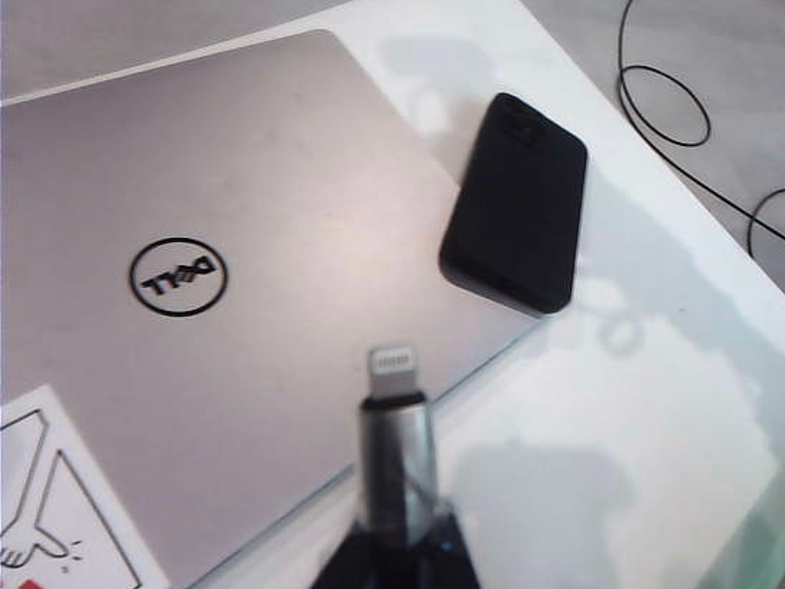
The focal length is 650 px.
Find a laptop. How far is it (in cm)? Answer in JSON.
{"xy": [224, 218], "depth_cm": 31.5}
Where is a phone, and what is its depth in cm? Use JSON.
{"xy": [510, 240], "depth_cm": 36.9}
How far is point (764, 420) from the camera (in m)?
0.412
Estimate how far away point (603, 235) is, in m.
0.441
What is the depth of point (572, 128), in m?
0.486
